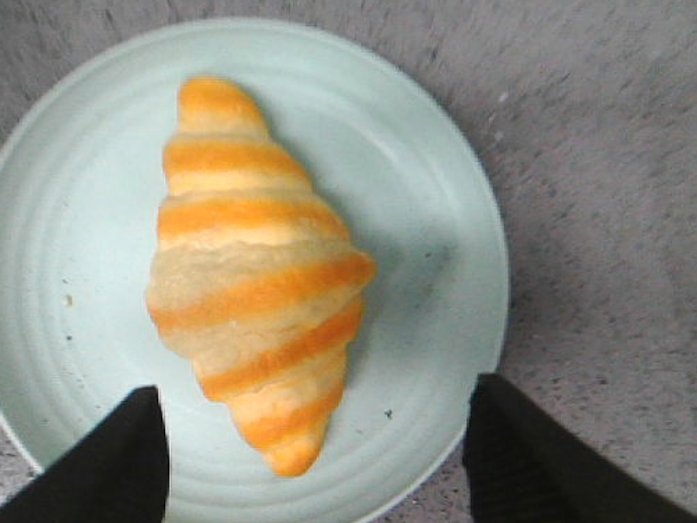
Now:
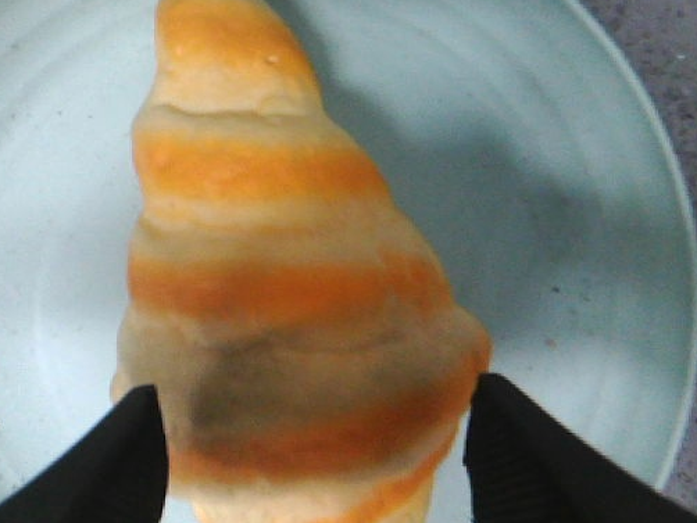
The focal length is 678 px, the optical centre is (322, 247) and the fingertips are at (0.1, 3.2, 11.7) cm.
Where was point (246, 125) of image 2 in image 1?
[223, 137]
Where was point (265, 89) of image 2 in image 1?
[234, 122]
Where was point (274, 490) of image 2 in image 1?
[238, 328]
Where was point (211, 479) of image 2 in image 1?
[201, 324]
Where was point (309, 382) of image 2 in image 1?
[257, 258]
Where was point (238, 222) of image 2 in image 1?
[217, 181]
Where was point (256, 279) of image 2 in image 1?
[226, 205]
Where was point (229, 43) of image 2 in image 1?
[215, 102]
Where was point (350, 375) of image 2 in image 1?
[281, 254]
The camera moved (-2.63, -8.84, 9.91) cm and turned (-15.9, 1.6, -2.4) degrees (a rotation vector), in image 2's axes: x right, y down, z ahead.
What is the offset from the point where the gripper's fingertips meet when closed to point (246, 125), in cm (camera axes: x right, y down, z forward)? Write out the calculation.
In image 1: (223, 137)
Lens distortion: small
With the camera's turn undone = (223, 137) rotated by (15.9, -1.6, 2.4) degrees = (203, -77)
Disparity in y = -77 - 125 = -202 px
Pixels from centre = -77 - 247 = -324 px
Depth = (focal length * move down - pixels from centre * move ahead) / disparity = (678 * (-8.84) - (-324) * 9.91) / (-202) = (-5993.52 - (-3210.84)) / (-202) = -2782.68 / (-202) = 13.8 cm
Right of the camera = (x - centre x) * depth / focal length = (246 - 322) * 13.8 / 678 = -1.5 cm
Down from the camera = (y - centre y) * depth / focal length = (125 - 247) * 13.8 / 678 = -2.5 cm
Offset = (right, down, depth) - fingertips = (-1.5, -2.5, 13.8) - (0.1, 3.2, 11.7) = (-1.6, -5.7, 2.1) cm
Would closing now pinch that exact spot? no
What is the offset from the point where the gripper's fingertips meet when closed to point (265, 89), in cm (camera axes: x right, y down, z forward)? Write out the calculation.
In image 1: (234, 122)
Lens distortion: small
With the camera's turn undone = (234, 122) rotated by (15.9, -1.6, 2.4) degrees = (215, -94)
Disparity in y = -94 - 89 = -183 px
Pixels from centre = -94 - 247 = -341 px
Depth = (focal length * move down - pixels from centre * move ahead) / disparity = (678 * (-8.84) - (-341) * 9.91) / (-183) = (-5993.52 - (-3379.31)) / (-183) = -2614.21 / (-183) = 14.3 cm
Right of the camera = (x - centre x) * depth / focal length = (265 - 322) * 14.3 / 678 = -1.2 cm
Down from the camera = (y - centre y) * depth / focal length = (89 - 247) * 14.3 / 678 = -3.3 cm
Offset = (right, down, depth) - fingertips = (-1.2, -3.3, 14.3) - (0.1, 3.2, 11.7) = (-1.3, -6.5, 2.6) cm
Would closing now pinch that exact spot? no
